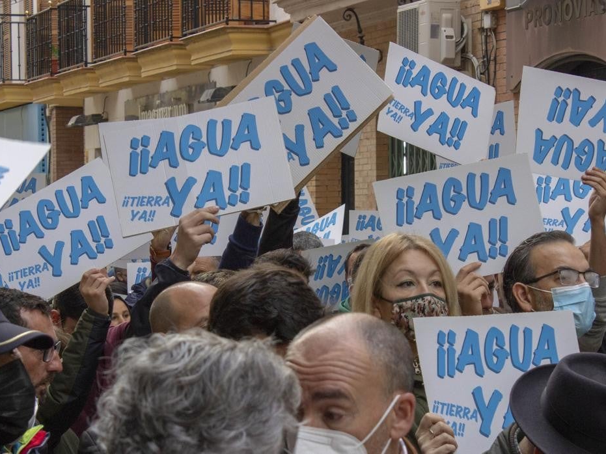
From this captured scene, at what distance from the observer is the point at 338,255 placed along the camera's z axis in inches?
252

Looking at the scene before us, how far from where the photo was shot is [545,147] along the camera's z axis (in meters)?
6.26

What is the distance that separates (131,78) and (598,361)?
20979mm

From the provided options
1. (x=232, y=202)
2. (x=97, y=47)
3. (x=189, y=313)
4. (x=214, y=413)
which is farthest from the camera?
(x=97, y=47)

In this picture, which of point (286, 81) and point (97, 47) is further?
point (97, 47)

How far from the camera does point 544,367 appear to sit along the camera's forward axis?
3.47 m

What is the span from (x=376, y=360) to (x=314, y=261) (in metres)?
3.73

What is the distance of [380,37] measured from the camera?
51.5ft

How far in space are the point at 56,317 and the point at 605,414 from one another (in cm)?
383

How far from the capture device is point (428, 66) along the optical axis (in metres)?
6.78

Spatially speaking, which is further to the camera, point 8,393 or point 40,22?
point 40,22

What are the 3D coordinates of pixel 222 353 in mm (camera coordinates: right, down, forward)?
(-132, 207, 1999)

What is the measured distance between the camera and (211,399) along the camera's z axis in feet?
6.35

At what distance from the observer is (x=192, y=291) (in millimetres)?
3951

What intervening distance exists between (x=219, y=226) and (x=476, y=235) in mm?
1830

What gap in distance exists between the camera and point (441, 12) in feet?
44.4

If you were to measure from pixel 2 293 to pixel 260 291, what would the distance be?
1.79 meters

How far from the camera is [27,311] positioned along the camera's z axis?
4653 mm

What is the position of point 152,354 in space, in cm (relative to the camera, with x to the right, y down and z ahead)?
(-25, 21, 202)

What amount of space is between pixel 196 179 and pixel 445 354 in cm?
179

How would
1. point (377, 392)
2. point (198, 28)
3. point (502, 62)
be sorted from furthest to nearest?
point (198, 28) > point (502, 62) > point (377, 392)

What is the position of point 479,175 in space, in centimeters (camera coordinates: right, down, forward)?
(81, -23, 562)

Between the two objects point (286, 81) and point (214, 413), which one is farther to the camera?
point (286, 81)
